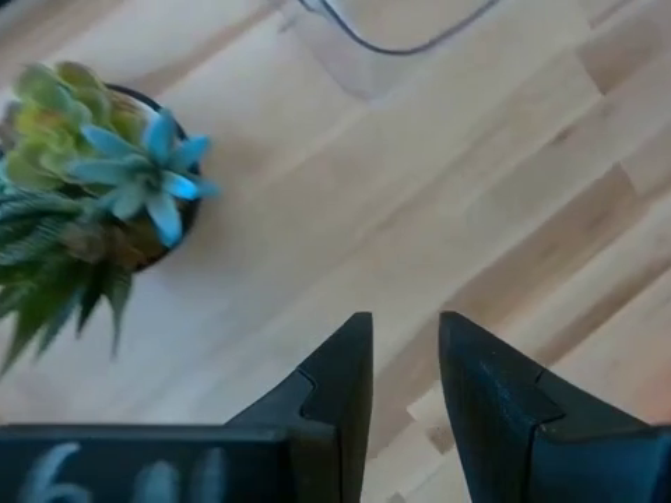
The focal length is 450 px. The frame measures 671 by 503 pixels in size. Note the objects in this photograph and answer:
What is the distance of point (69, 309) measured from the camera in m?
0.220

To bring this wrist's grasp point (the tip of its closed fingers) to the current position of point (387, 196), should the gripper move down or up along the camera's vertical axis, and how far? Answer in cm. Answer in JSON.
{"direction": "up", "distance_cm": 5.8}

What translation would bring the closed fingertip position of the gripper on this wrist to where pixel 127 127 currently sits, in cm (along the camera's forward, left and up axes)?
(11.8, 11.8, 8.0)

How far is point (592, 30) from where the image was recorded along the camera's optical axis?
31.1 centimetres

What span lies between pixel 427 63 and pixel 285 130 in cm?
10.7

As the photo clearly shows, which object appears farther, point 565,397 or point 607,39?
point 607,39

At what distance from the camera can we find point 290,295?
30.9 cm

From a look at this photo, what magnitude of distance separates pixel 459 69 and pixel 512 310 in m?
0.174

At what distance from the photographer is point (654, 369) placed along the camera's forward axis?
0.320m

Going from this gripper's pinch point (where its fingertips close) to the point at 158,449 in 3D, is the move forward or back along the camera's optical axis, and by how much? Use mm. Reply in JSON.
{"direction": "back", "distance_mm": 72}

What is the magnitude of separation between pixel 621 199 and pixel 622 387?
0.461 ft

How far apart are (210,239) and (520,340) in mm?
227

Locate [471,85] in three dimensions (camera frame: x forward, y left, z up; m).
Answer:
(0.308, -0.095, 0.115)

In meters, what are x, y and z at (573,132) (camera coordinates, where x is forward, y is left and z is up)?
(0.312, -0.171, 0.086)

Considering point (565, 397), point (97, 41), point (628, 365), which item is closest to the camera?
point (565, 397)

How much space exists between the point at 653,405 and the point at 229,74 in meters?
0.387

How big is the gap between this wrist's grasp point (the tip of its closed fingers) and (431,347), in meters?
0.216

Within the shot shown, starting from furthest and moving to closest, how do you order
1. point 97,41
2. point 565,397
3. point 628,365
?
point 628,365, point 97,41, point 565,397

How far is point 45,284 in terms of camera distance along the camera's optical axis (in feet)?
0.686

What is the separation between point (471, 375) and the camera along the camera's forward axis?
0.259 feet

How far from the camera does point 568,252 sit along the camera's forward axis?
0.315 m

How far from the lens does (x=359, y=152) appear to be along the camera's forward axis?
307mm

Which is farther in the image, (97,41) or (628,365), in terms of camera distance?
(628,365)

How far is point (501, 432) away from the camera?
0.067m

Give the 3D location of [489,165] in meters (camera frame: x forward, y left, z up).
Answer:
(0.311, -0.109, 0.060)

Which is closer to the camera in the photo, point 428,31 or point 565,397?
point 565,397

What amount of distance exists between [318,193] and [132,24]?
6.27 inches
